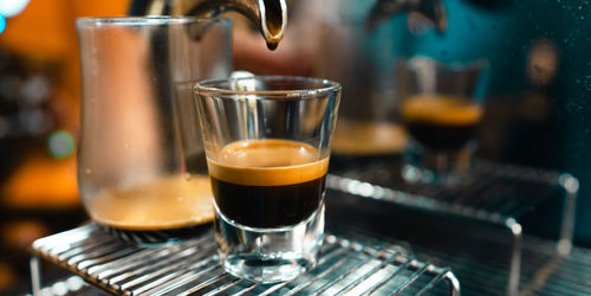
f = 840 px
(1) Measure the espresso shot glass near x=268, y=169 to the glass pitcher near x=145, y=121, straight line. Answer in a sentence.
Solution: My estimate is 2 inches.
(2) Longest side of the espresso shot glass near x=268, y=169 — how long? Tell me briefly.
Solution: Somewhere around 3 inches.
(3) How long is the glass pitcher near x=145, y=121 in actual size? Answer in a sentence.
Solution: I'd guess 3 inches.
